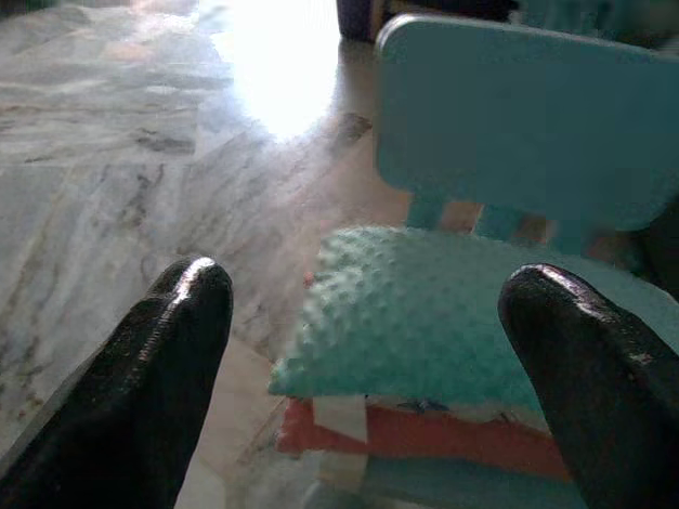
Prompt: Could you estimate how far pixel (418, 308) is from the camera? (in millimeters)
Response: Approximately 432 millimeters

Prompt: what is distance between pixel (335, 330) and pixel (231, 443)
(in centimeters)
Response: Approximately 51.1 centimeters

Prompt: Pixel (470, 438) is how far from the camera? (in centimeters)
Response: Approximately 44.4 centimeters

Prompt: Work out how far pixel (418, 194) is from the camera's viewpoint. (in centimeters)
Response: Approximately 56.6 centimeters

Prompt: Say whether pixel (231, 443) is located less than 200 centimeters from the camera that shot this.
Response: Yep

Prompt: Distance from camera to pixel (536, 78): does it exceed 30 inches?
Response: Nope

